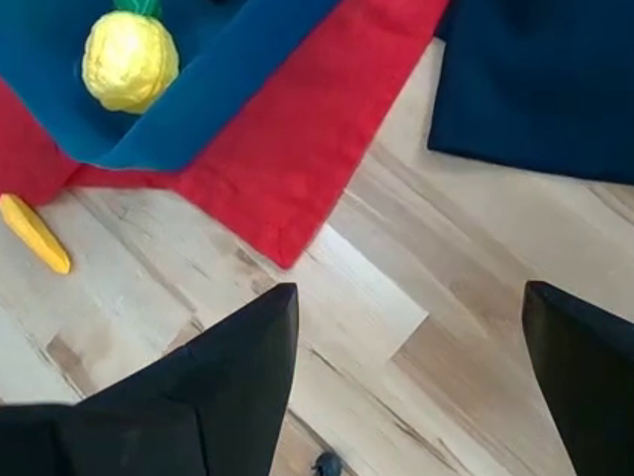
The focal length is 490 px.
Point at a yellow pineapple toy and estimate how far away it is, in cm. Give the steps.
Position in the image: (130, 55)
Opposite edges: (95, 98), (161, 16)
Size in the image = sqrt((161 - 95)**2 + (98 - 16)**2) = 105 px
Physical size ~ 5.9 cm
Depth = focal length * physical size / size in the image = 490 * 5.9 / 105 = 27.5 cm
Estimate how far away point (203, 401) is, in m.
0.060
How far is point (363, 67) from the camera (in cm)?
28.0
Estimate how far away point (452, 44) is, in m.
0.267
